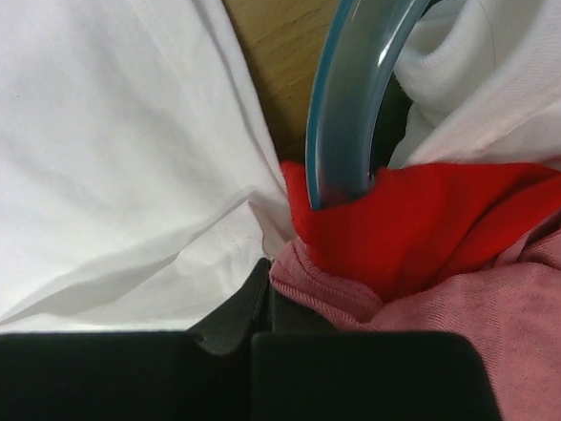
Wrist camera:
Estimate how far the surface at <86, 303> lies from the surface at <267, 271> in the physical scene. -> About 5.9 inches.
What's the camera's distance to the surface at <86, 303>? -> Close to 8.7 inches.
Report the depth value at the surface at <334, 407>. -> The surface at <334, 407> sits about 1.2 inches away.
